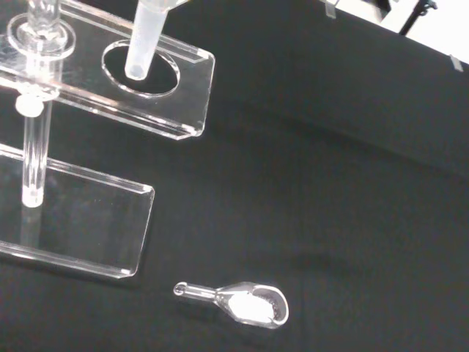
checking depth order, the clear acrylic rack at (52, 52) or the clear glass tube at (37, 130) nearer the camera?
The clear acrylic rack.
